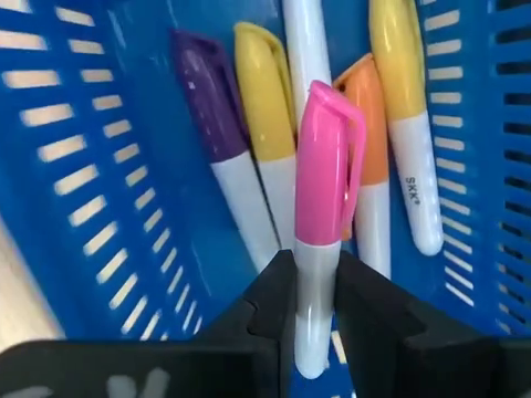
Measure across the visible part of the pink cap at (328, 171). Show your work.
True size ≈ 3.4 cm
Edge pixels: (319, 244), (338, 91)
Size in the image = √((338 − 319)² + (244 − 91)²) = 154 px
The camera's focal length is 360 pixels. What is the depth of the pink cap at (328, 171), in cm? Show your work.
Depth = focal length × true size / size in the image = 360 × 3.4 / 154 = 7.9 cm
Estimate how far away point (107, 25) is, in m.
0.097
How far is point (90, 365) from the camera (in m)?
0.036
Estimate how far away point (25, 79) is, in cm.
6.8
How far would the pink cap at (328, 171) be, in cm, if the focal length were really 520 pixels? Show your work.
Depth = focal length × true size / size in the image = 520 × 3.4 / 154 = 11.5 cm
